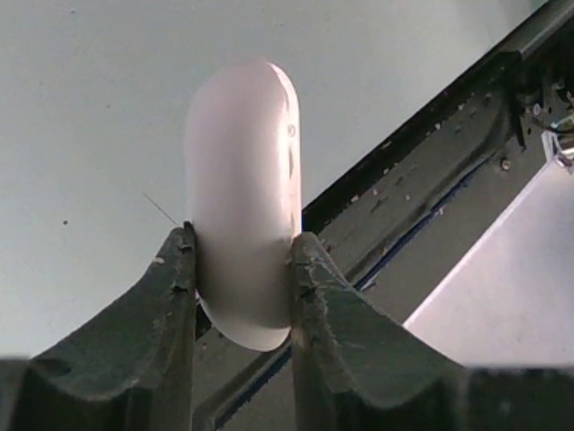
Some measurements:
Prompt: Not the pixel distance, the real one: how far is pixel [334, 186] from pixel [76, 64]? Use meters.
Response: approx. 0.200 meters

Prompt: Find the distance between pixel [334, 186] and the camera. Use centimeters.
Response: approx. 44.4 centimeters

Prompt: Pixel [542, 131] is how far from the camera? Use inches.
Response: approx. 23.9 inches

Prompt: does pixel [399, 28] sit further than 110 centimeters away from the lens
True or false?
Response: false

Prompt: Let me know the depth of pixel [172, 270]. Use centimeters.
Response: approx. 11.7 centimeters

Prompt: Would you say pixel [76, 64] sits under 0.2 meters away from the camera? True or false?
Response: false

